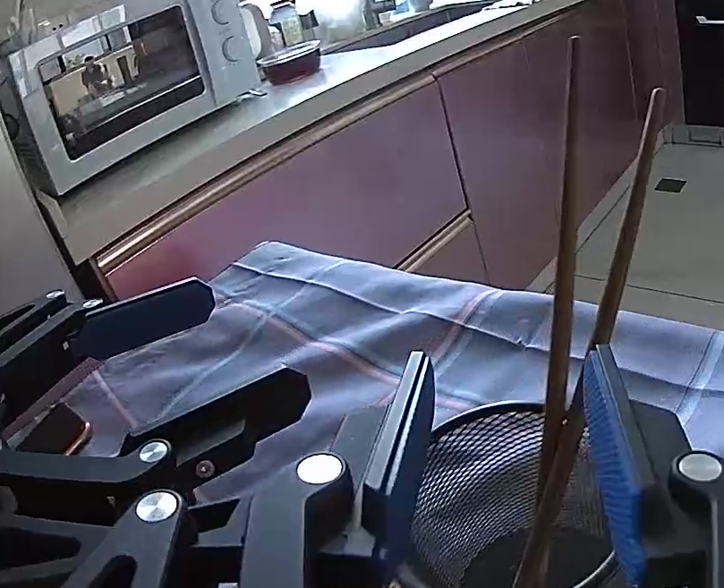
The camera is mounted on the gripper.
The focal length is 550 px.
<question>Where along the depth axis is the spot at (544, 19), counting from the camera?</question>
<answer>Close to 49.0 inches.</answer>
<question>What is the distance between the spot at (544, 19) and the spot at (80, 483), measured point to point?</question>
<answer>My estimate is 57.6 inches.</answer>
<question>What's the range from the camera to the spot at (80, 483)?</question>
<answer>Looks like 4.2 inches.</answer>
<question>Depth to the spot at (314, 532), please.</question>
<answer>It's about 2.9 inches away.</answer>
